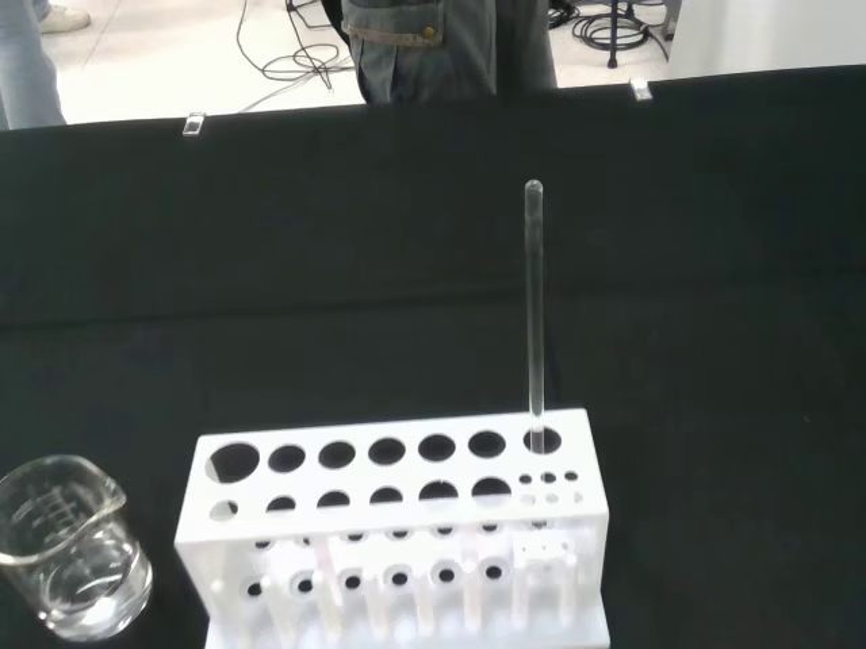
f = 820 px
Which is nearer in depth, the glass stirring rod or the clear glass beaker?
glass stirring rod
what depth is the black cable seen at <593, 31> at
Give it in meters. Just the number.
2.662
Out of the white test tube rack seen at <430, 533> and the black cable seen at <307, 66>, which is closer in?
white test tube rack
